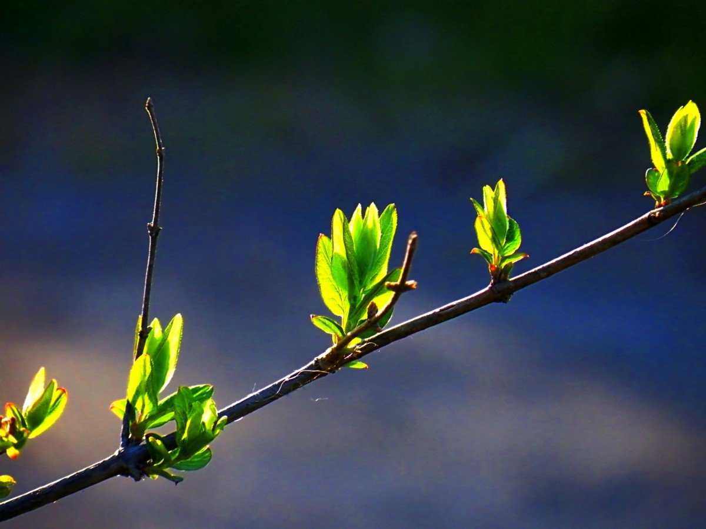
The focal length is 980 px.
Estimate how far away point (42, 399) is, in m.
0.19
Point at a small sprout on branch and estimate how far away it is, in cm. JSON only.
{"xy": [156, 381], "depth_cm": 19.1}
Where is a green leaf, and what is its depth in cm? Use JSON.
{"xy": [341, 256], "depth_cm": 18.7}
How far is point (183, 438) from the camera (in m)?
0.18
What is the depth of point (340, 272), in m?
0.19
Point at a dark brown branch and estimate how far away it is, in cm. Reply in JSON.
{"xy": [151, 264], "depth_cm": 20.0}
